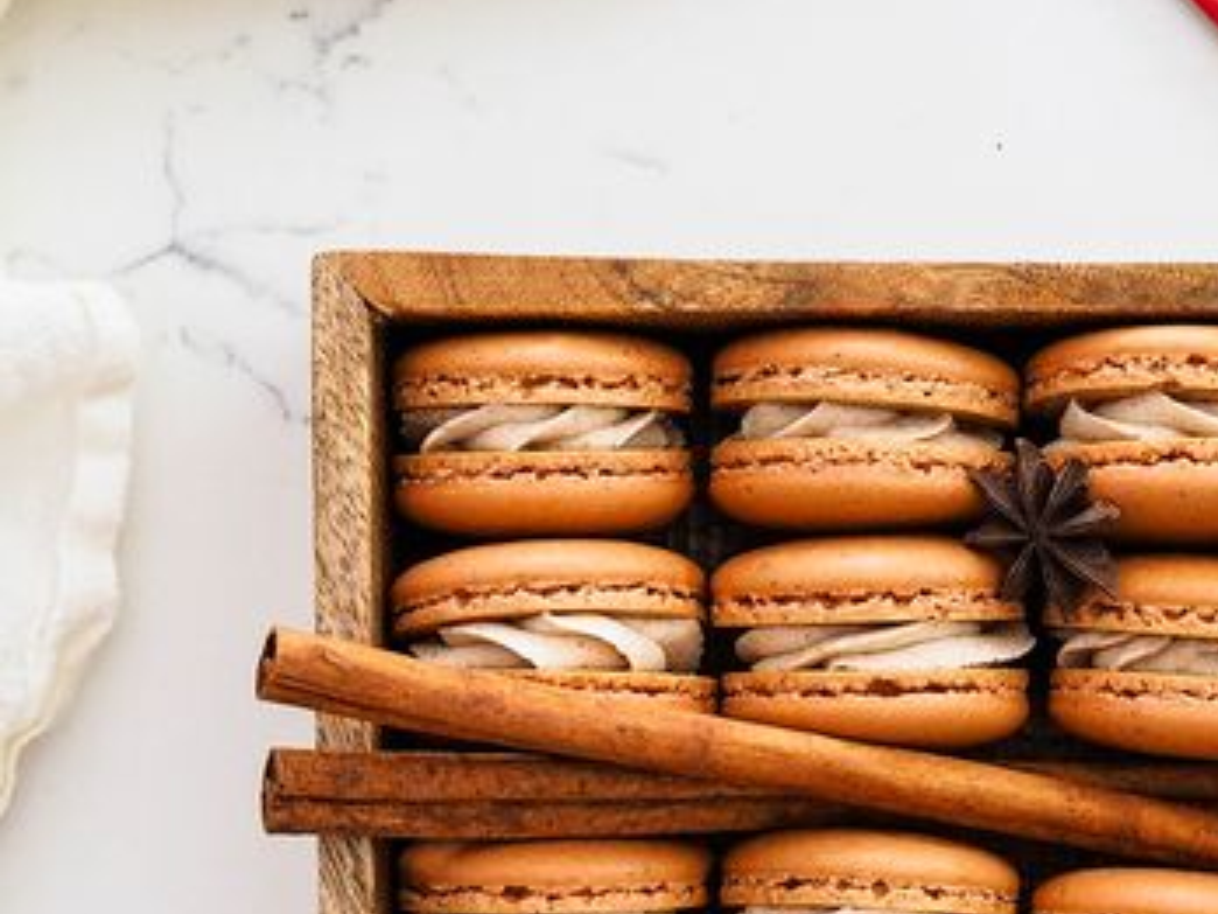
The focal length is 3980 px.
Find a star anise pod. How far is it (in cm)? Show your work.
Location: (1048, 527)
Edge pixels: (1016, 442), (1104, 593)
Span in the image = √((1104 − 1016)² + (593 − 442)²) = 175 px
True span ≈ 2.5 cm
Distance = focal length × true span / span in the image = 3980 × 2.5 / 175 = 56.9 cm
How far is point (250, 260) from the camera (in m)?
0.63
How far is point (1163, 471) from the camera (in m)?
0.57
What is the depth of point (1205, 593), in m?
0.57
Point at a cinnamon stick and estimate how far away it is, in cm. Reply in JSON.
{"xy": [771, 758], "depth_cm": 56.5}
